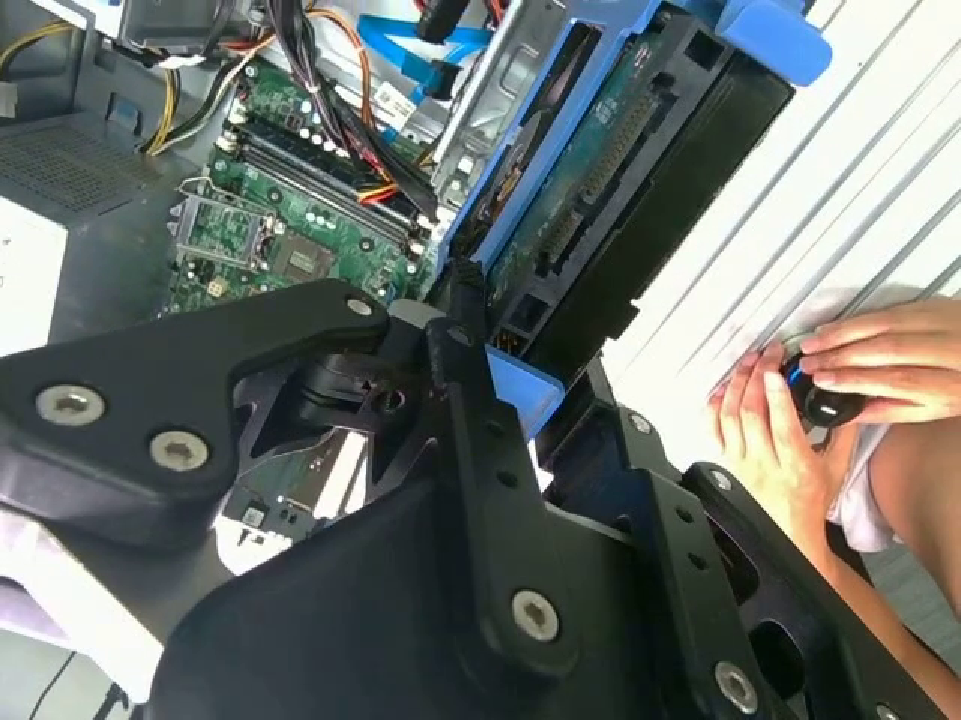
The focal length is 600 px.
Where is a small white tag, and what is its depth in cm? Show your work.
Pixel: (392, 101)
Opposite edges: (375, 93), (407, 118)
Apparent span = sqrt((407 - 375)^2 + (118 - 93)^2) = 41 px
True span ≈ 2.4 cm
Depth = focal length * true span / apparent span = 600 * 2.4 / 41 = 35.1 cm
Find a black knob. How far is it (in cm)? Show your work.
Pixel: (826, 408)
Opposite edges: (781, 371), (852, 419)
Apparent span = sqrt((852 - 781)^2 + (419 - 371)^2) = 86 px
True span ≈ 6.2 cm
Depth = focal length * true span / apparent span = 600 * 6.2 / 86 = 43.3 cm
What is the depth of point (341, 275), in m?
0.47
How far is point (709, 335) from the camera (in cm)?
48.9
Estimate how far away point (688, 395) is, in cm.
51.7
